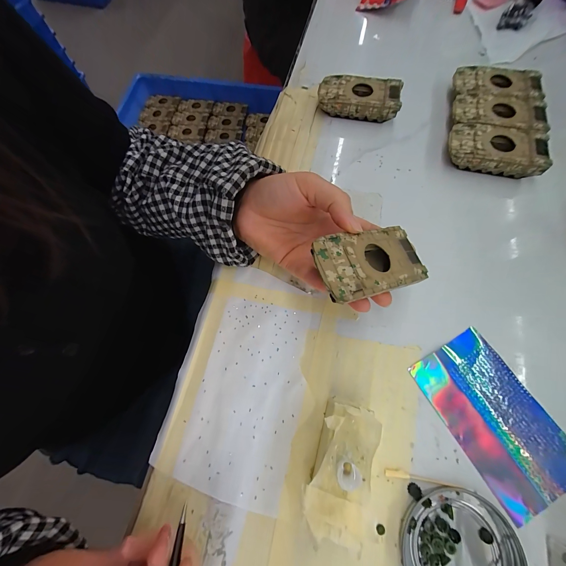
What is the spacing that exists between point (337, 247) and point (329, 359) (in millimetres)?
104

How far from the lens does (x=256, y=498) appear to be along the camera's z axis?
19.9 centimetres

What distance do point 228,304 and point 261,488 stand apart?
148 mm

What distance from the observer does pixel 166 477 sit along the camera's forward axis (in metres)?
0.204

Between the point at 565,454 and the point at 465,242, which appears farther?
the point at 465,242

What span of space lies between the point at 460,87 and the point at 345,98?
144 millimetres

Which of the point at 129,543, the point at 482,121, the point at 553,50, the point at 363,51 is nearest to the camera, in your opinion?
the point at 129,543

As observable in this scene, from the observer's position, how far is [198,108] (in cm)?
72.9

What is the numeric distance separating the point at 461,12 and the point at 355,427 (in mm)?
614

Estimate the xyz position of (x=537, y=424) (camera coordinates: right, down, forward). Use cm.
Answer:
(20.2, 11.2, 21.0)

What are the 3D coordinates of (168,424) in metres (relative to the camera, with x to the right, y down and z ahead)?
(-0.095, 0.117, 0.218)

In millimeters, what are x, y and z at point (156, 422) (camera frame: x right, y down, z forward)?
(-186, 204, 387)

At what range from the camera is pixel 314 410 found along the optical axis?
217mm

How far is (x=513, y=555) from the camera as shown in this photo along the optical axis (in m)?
0.183

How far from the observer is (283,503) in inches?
7.78

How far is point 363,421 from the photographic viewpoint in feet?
0.598

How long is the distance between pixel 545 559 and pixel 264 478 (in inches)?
7.93

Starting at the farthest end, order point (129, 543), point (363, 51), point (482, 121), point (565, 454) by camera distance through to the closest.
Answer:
point (363, 51) > point (482, 121) > point (565, 454) > point (129, 543)

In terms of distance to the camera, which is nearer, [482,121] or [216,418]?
[216,418]

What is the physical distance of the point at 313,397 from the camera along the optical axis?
22.1 cm

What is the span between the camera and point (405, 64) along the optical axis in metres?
0.533

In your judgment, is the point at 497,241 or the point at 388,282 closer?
the point at 388,282

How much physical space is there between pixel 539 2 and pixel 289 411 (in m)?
0.667
